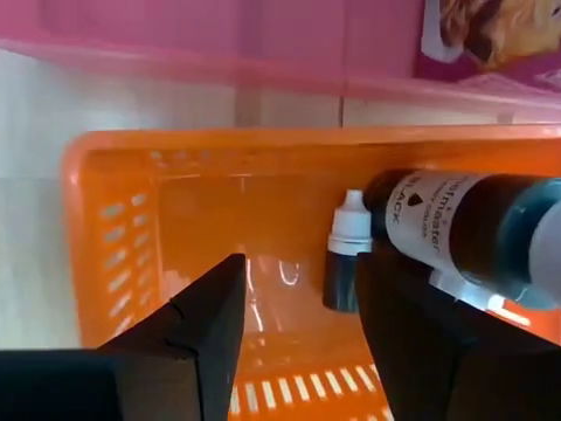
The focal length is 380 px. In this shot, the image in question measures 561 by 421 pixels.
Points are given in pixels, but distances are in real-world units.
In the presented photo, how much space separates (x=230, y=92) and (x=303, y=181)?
0.149ft

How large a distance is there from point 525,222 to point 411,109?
8.9cm

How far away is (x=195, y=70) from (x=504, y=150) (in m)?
0.113

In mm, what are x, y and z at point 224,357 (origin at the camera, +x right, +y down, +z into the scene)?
(-12, 31, 80)

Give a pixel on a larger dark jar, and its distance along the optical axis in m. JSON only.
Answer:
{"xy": [473, 228], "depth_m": 0.101}

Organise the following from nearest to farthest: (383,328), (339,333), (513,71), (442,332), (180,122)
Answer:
(442,332), (383,328), (513,71), (180,122), (339,333)

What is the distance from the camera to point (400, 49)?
16.1 cm

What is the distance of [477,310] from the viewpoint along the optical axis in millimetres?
72

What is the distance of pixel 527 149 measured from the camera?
125mm

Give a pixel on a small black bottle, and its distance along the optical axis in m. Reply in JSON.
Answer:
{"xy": [345, 263], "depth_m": 0.149}

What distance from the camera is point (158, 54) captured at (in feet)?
0.460

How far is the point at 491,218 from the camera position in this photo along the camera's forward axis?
97 millimetres

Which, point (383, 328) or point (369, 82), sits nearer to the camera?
point (383, 328)

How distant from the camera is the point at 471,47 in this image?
131 millimetres

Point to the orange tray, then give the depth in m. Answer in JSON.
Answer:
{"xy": [194, 188], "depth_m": 0.147}

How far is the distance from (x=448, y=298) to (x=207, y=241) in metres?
0.097

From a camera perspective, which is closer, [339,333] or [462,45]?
[462,45]

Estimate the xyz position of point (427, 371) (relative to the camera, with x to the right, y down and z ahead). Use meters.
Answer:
(0.027, 0.029, 0.069)

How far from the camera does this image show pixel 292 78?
153mm

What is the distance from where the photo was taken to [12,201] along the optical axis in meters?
0.135
